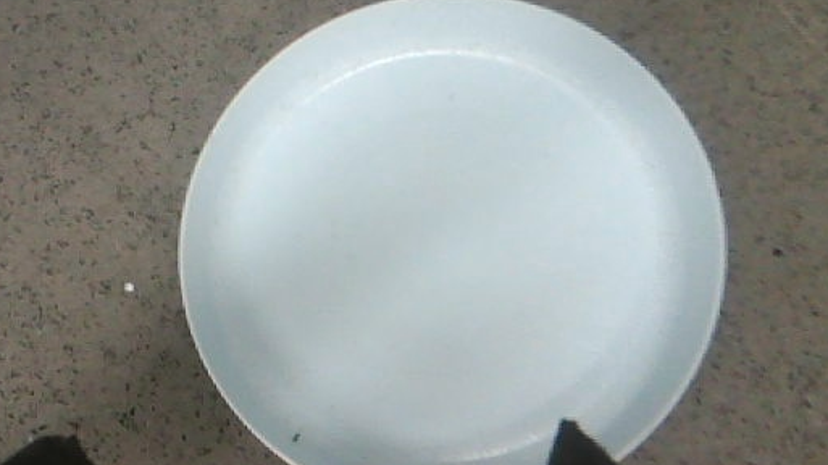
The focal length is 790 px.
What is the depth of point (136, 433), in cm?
28.8
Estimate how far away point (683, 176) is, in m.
0.27
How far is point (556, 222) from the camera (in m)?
0.29
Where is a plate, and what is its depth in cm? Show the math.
Location: (447, 241)
Edges: (204, 362), (698, 139)
Apparent size = sqrt((698 - 204)**2 + (362 - 139)**2) = 542 px
True size ~ 18.4 cm
Distance from the camera = focal length * true size / apparent size = 790 * 18.4 / 542 = 26.8 cm
